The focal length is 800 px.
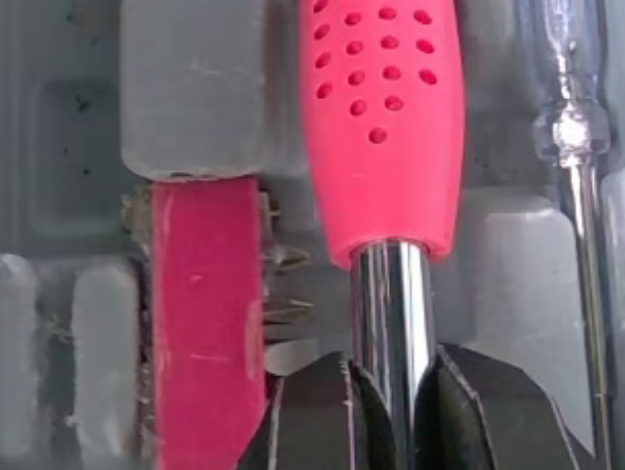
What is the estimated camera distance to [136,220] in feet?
0.395

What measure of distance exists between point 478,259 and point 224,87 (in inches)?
1.79

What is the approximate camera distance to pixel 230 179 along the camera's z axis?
12.0 cm

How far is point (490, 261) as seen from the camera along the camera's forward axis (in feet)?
0.396

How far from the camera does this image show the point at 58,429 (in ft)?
0.381

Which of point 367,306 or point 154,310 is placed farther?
point 154,310

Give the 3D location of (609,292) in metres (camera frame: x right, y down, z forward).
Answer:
(0.044, 0.008, 0.119)

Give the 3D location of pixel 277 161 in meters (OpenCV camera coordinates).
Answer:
(-0.005, -0.011, 0.122)

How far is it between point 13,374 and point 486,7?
0.300 feet

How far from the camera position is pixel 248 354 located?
0.115m

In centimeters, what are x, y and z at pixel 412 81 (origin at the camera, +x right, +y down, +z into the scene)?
(1.3, -1.9, 10.5)

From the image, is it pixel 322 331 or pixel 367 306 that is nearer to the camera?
pixel 367 306

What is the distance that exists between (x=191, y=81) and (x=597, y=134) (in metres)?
0.061

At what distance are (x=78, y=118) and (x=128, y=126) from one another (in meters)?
0.012

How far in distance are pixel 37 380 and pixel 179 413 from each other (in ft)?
0.072

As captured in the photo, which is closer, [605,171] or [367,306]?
[367,306]

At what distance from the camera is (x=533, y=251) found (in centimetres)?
12.0

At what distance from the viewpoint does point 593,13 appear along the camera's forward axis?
0.418 ft

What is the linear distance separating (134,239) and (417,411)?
2.14 inches

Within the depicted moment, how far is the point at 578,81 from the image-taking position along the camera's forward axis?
12.6 cm

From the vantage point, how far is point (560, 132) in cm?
12.5
